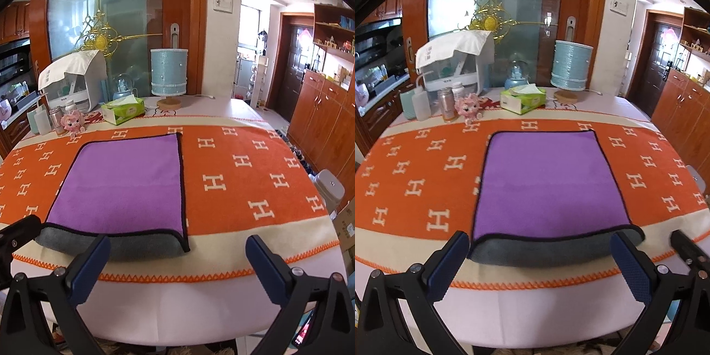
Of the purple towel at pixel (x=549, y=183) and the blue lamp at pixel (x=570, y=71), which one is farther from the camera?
The blue lamp.
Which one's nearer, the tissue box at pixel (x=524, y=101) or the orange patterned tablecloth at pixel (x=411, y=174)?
The orange patterned tablecloth.
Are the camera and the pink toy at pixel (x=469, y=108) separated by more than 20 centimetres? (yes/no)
Yes.
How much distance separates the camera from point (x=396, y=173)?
About 34.1 centimetres.
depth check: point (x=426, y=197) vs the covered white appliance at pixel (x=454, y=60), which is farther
The covered white appliance at pixel (x=454, y=60).
